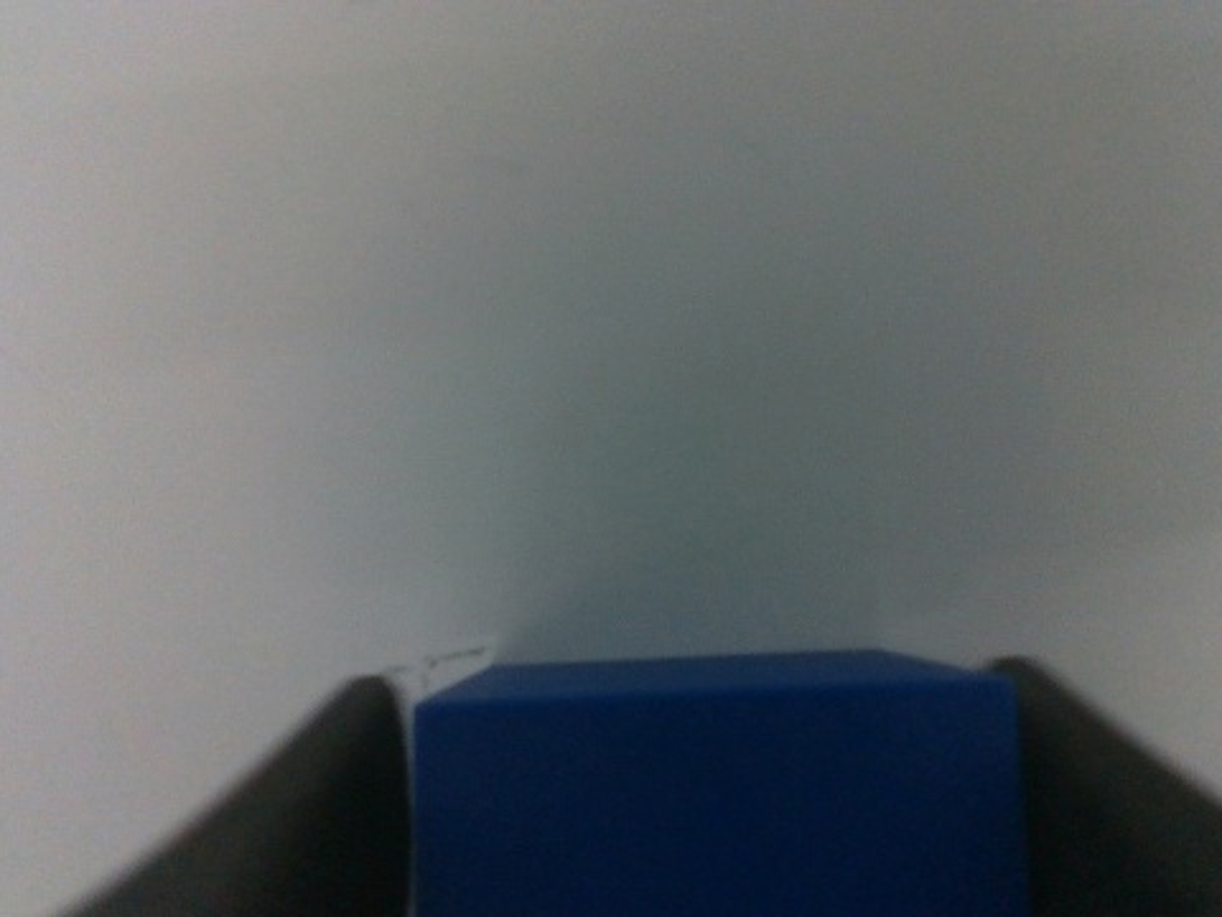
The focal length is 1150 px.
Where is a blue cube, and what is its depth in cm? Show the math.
Pixel: (729, 785)
Edges: (416, 784), (1019, 784)
Apparent size = 1019 - 416 = 603 px
True size: about 5.3 cm
Distance from the camera = focal length * true size / apparent size = 1150 * 5.3 / 603 = 10.1 cm
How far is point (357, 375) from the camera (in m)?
0.155
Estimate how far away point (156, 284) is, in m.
0.156
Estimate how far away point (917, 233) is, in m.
0.159
